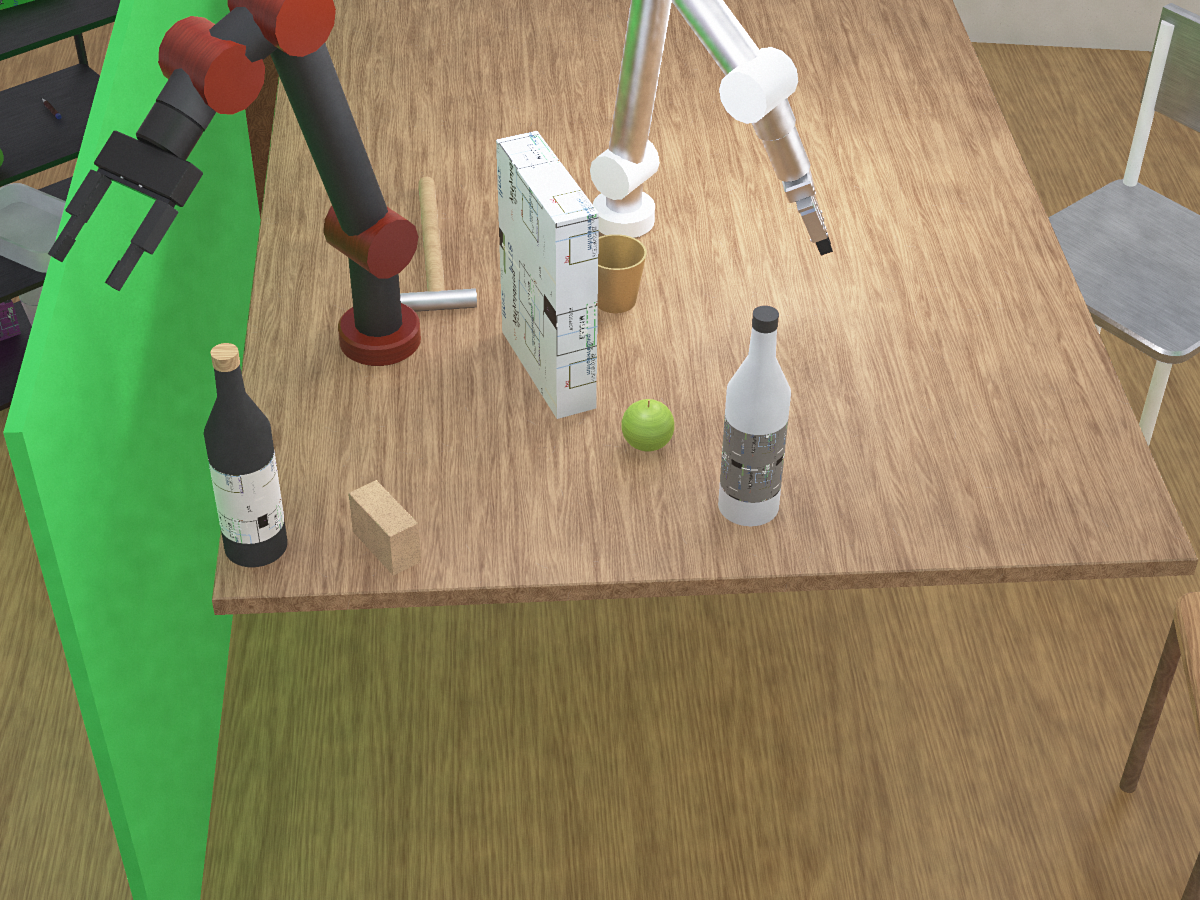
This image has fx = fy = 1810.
Query: Which one is more distant from the lens: the bottle near (755, 429) or the hammer near (435, 262)?
A: the bottle B: the hammer
Result: B
Query: Can you tell if the point at (399, 523) is closer to the camera than the cup near (619, 272)?
A: Yes B: No
Result: A
Query: The point at (768, 330) or the point at (624, 363), which one's closer?
A: the point at (768, 330) B: the point at (624, 363)
Result: A
Query: So how far is the cup near (619, 272) from the hammer near (435, 262)?
A: 0.28 meters B: 0.16 meters
Result: A
